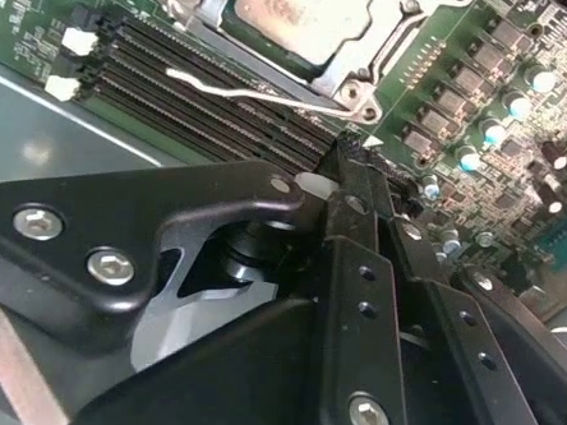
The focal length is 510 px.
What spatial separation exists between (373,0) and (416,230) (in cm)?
9.1

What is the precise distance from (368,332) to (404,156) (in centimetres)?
14.7

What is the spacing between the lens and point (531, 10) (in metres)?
0.174

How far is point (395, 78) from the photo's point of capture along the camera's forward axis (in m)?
0.193

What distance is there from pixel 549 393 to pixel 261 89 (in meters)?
0.149

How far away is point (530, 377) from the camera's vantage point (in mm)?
95

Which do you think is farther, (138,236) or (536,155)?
(536,155)

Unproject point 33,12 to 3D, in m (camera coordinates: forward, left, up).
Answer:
(0.192, 0.093, 0.075)

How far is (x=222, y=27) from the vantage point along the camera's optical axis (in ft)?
0.613

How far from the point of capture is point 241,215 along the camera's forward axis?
0.328 feet

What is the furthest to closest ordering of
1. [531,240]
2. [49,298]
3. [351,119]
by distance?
[531,240] → [351,119] → [49,298]

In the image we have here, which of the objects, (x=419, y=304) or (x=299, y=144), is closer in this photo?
(x=419, y=304)

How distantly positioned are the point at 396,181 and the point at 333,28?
70mm

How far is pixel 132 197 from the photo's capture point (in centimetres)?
8.6

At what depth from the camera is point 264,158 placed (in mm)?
214

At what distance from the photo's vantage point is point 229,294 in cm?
10.8

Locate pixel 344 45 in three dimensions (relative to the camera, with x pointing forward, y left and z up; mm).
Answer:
(180, -22, 60)

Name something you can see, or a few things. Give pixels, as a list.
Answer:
- thin wire lever [245,91]
